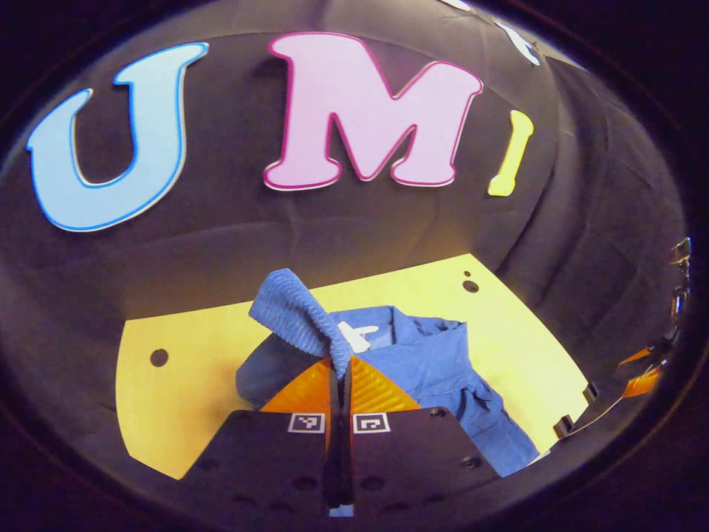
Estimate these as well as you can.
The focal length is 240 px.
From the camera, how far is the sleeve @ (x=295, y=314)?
14.2 cm
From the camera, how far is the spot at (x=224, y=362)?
38.9 cm
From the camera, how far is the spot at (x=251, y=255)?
40.8 cm
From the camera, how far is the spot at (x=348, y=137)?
29.1 cm
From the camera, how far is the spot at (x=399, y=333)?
47.8 cm
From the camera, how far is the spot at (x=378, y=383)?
10.5 cm
